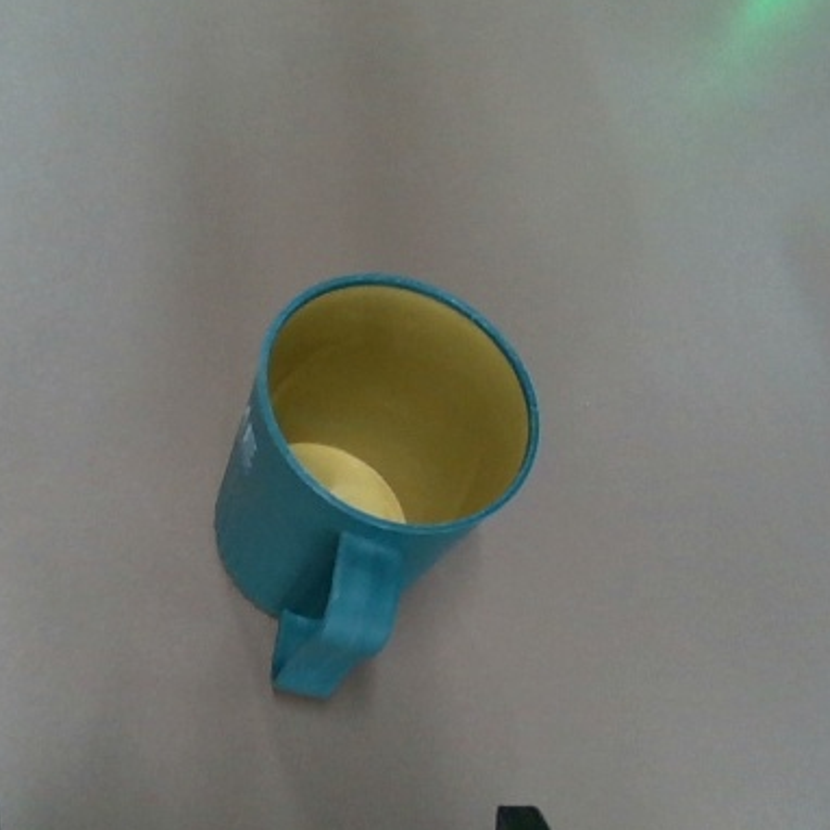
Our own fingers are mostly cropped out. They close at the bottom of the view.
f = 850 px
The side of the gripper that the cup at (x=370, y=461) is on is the right.
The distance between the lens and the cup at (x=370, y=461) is 32 centimetres.
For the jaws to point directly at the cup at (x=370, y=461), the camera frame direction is up.
